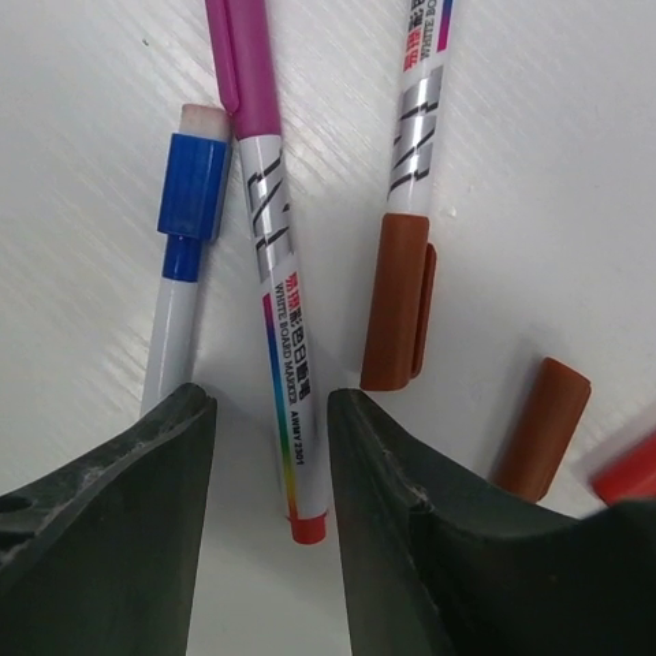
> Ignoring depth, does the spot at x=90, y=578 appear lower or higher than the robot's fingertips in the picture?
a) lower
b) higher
a) lower
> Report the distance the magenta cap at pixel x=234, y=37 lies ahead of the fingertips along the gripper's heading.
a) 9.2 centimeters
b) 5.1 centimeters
b) 5.1 centimeters
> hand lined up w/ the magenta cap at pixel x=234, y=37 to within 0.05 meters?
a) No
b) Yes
a) No
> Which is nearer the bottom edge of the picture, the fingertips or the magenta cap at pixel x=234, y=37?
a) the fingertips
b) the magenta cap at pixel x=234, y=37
a) the fingertips
